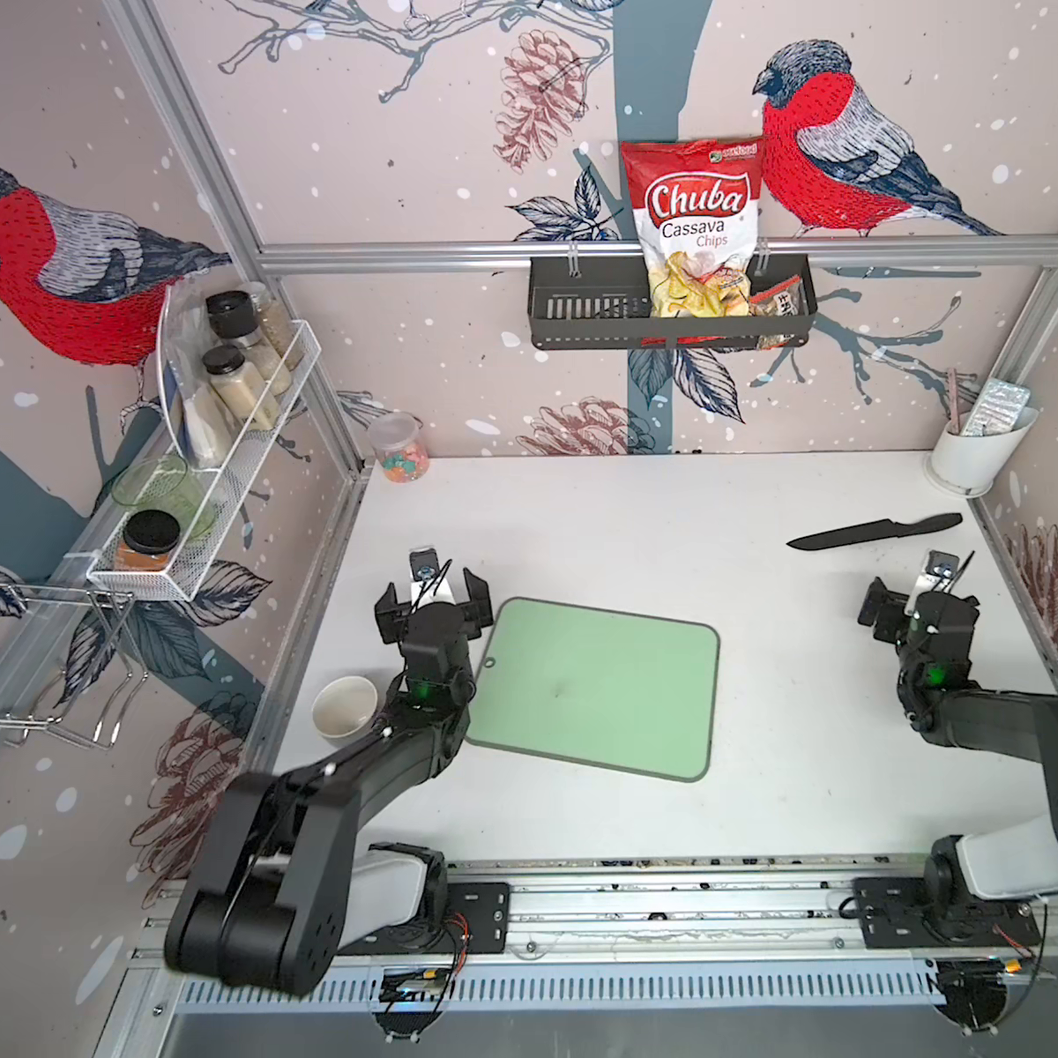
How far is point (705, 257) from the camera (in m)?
0.857
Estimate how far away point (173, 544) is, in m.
0.615
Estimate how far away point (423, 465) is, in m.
1.215
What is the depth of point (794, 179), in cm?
90.4
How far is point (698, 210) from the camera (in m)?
0.814
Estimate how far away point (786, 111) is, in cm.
83.9
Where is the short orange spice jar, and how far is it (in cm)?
(148, 538), 60.0 cm
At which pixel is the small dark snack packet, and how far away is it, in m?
(785, 300), 0.869 m
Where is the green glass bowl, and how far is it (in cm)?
(167, 484), 71.4 cm
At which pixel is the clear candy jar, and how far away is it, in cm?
(402, 453), 118.3 cm
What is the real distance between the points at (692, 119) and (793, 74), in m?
0.134
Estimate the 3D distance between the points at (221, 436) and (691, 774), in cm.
71.0
